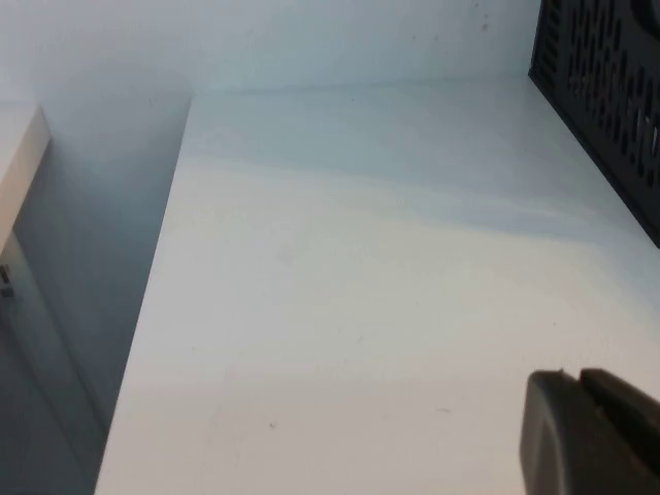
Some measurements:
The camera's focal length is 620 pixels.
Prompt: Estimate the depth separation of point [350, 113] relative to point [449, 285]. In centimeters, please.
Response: ~16.1 centimetres

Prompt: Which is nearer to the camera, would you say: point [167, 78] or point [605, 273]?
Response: point [605, 273]

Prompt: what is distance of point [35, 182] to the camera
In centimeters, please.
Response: ~59.4 centimetres

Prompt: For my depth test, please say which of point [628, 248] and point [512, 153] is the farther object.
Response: point [512, 153]

